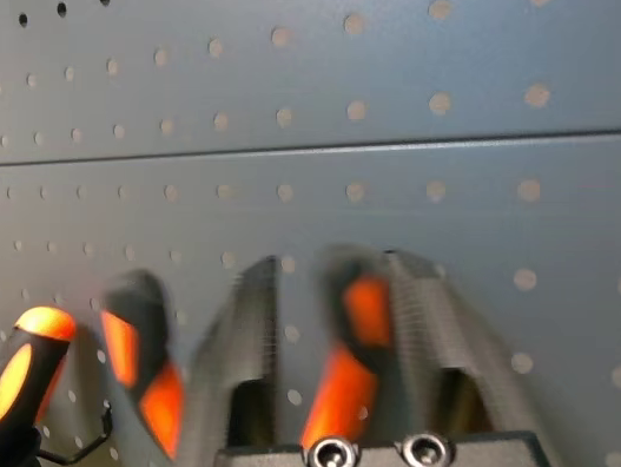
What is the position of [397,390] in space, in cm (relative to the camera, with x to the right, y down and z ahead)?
(3.2, 5.8, 16.9)

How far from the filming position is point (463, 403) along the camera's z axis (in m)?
0.085

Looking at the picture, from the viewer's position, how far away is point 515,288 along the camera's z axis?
0.463ft

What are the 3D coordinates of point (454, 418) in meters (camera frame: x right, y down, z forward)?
(0.027, 0.034, 0.085)

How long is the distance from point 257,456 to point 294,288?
0.117 meters

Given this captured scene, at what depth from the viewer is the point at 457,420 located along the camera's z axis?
85 millimetres

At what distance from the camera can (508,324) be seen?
14.4 cm

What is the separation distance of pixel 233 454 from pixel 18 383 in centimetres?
19.7

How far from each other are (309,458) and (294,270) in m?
0.118

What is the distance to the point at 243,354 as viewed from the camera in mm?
88

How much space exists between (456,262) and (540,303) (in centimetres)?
2.7

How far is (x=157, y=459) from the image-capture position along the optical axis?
0.230 m

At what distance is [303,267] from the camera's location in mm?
176

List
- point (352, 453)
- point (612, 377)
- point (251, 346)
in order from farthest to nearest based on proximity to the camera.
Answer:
point (612, 377) > point (251, 346) > point (352, 453)

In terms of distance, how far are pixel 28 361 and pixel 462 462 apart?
0.220 m

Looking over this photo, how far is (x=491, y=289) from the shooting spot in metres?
0.145

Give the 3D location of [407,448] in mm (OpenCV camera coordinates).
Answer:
(13, 29, 61)

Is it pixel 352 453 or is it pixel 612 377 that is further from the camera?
pixel 612 377

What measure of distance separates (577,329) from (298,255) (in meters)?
0.095

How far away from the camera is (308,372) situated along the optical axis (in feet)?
0.595

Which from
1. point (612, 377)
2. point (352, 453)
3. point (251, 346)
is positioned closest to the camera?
point (352, 453)
